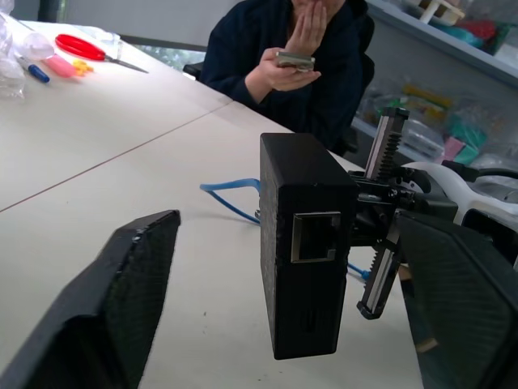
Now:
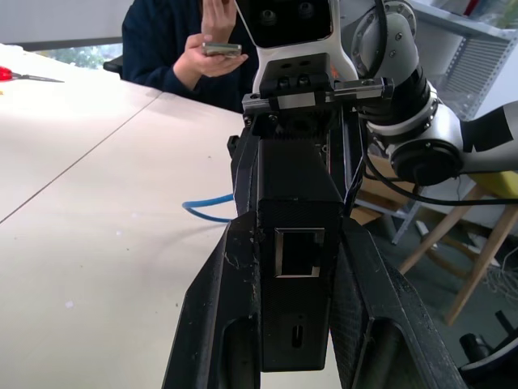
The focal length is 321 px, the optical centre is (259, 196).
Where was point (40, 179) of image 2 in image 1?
[103, 153]
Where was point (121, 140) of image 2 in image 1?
[185, 135]
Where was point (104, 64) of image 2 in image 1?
[185, 66]
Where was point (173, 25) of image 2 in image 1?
[258, 40]
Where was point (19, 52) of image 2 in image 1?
[116, 39]
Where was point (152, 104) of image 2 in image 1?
[220, 110]
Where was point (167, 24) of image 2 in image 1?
[253, 39]
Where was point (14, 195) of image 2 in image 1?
[76, 162]
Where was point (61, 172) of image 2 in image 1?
[123, 151]
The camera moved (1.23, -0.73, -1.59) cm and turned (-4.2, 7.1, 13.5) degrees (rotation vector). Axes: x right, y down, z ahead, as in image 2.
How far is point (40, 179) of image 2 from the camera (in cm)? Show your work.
In image 1: (103, 153)
Lens distortion: small
Corrected for the turn = (103, 153) rotated by (4.2, -7.1, -13.5) degrees = (40, 171)
Parallax in y = 171 - 179 = -8 px, too small to triangulate
Estimated depth ≈ 36.4 cm
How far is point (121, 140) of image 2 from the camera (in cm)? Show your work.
In image 1: (185, 135)
Lens distortion: small
Corrected for the turn = (185, 135) rotated by (4.2, -7.1, -13.5) degrees = (125, 132)
Parallax in y = 132 - 140 = -8 px, too small to triangulate
Estimated depth ≈ 49.3 cm
